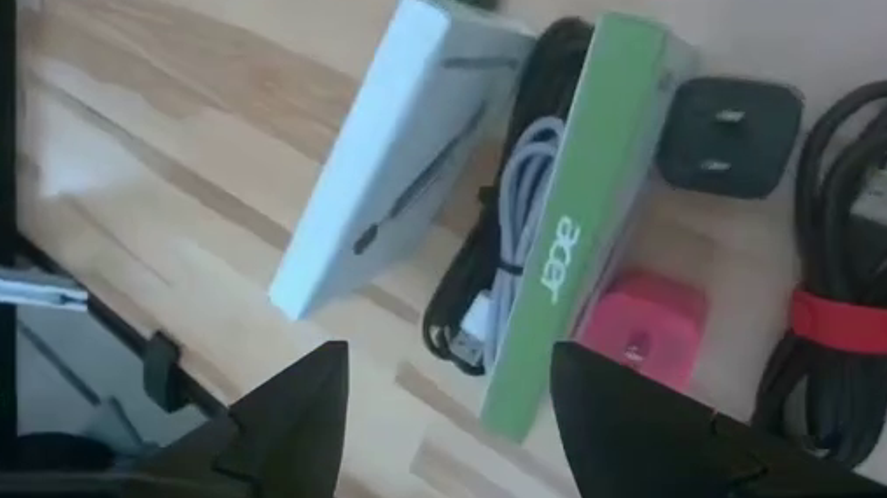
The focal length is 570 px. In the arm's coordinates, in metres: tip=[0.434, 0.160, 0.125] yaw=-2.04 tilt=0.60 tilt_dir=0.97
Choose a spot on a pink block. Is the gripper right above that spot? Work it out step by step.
Pink block: pixel (644, 329)
Going straight down, the gripper lands at: (545, 290)
Offset right in the picture ≈ 0.018 m
Offset up in the picture ≈ -0.022 m
Picture right, in the arm's axes = (cos(yaw), sin(yaw)) = (cos(-2.04), sin(-2.04)) = (-0.452, -0.892)
Picture up, in the arm's axes = (-sin(yaw), cos(yaw)) = (0.892, -0.452)
Move = offset right × picture right + offset up × picture up = 0.018 × (-0.452, -0.892) + (-0.022) × (0.892, -0.452) = (-0.028, -0.006) m
Goal = tip + move = (0.434, 0.160) + (-0.028, -0.006) = (0.406, 0.154) m
Length of the move = √((-0.028)² + (-0.006)²) = 0.029 m
Lined up (within 0.02 m)? 0.029 ≥ 0.02, so no
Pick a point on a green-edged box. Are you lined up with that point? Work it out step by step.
Green-edged box: pixel (579, 208)
Going straight down, the gripper lands at: (545, 290)
Offset right in the picture ≈ 0.007 m
Offset up in the picture ≈ 0.022 m
Picture right, in the arm's axes = (cos(yaw), sin(yaw)) = (cos(-2.04), sin(-2.04)) = (-0.452, -0.892)
Picture up, in the arm's axes = (-sin(yaw), cos(yaw)) = (0.892, -0.452)
Move = offset right × picture right + offset up × picture up = 0.007 × (-0.452, -0.892) + 0.022 × (0.892, -0.452) = (0.016, -0.016) m
Goal = tip + move = (0.434, 0.160) + (0.016, -0.016) = (0.450, 0.144) m
Length of the move = √(0.016² + (-0.016)²) = 0.023 m
Lined up (within 0.02 m)? 0.023 ≥ 0.02, so no
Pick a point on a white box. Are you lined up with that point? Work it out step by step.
White box: pixel (370, 156)
Going straight down, the gripper lands at: (545, 290)
Offset right in the picture ≈ -0.057 m
Offset up in the picture ≈ 0.031 m
Picture right, in the arm's axes = (cos(yaw), sin(yaw)) = (cos(-2.04), sin(-2.04)) = (-0.452, -0.892)
Picture up, in the arm's axes = (-sin(yaw), cos(yaw)) = (0.892, -0.452)
Move = offset right × picture right + offset up × picture up = -0.057 × (-0.452, -0.892) + 0.031 × (0.892, -0.452) = (0.053, 0.037) m
Goal = tip + move = (0.434, 0.160) + (0.053, 0.037) = (0.487, 0.197) m
Length of the move = √(0.053² + 0.037²) = 0.065 m
Lined up (within 0.02 m)? 0.065 ≥ 0.02, so no
